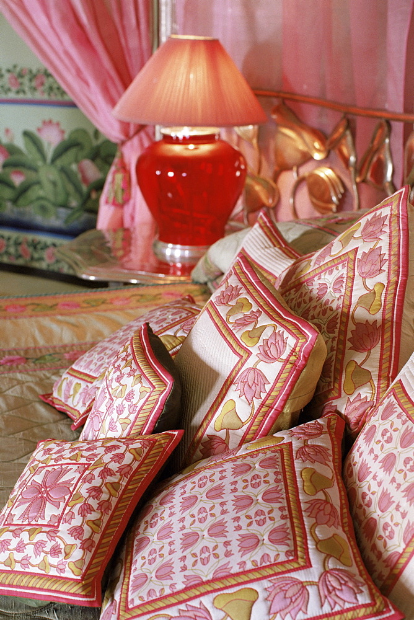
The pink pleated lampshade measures 0.3 m across.
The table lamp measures 0.4 m across.
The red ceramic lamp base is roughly 0.3 m across.
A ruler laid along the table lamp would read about 0.6 m.
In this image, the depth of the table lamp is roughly 2.7 m.
